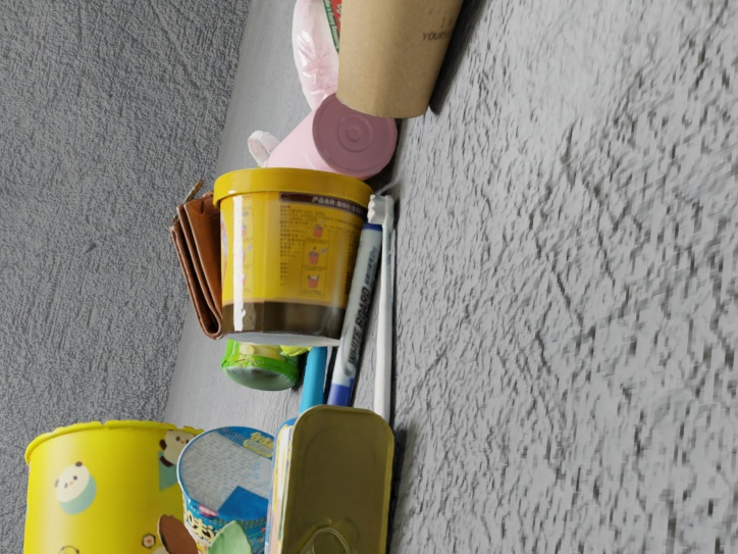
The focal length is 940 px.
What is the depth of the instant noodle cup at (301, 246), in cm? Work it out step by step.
Opposite edges: (292, 168), (292, 345)
Physical span parallel to the image plane ≈ 13.0 cm
Apparent span = 345 − 168 = 177 px
Depth = focal length × physical span / apparent span = 940 × 13.0 / 177 = 69.0 cm
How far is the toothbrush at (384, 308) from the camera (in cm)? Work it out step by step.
Opposite edges: (381, 194), (387, 421)
Physical span parallel to the image plane ≈ 14.2 cm
Apparent span = √((387 − 381)² + (421 − 194)²) = 227 px
Depth = focal length × physical span / apparent span = 940 × 14.2 / 227 = 58.8 cm
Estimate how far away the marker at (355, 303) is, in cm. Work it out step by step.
Opposite edges: (376, 224), (339, 405)
Physical span parallel to the image plane ≈ 12.8 cm
Apparent span = √((376 − 339)² + (405 − 224)²) = 185 px
Depth = focal length × physical span / apparent span = 940 × 12.8 / 185 = 65.0 cm
